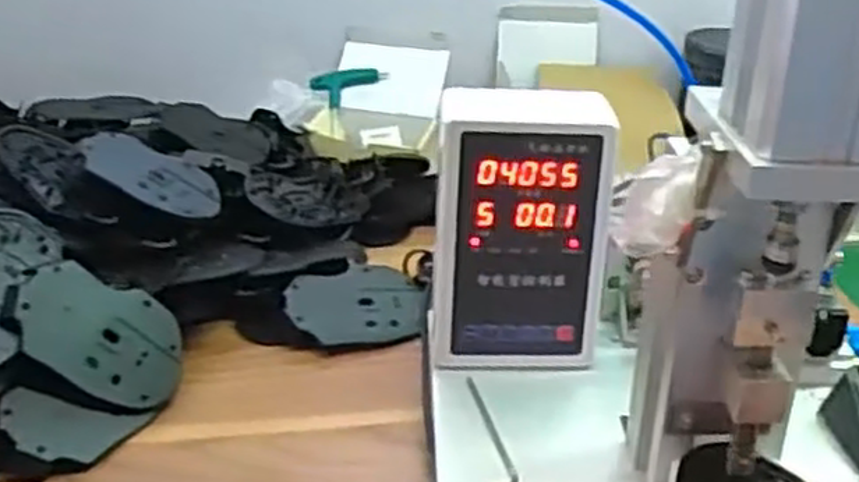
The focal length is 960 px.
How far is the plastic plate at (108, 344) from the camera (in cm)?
61.0
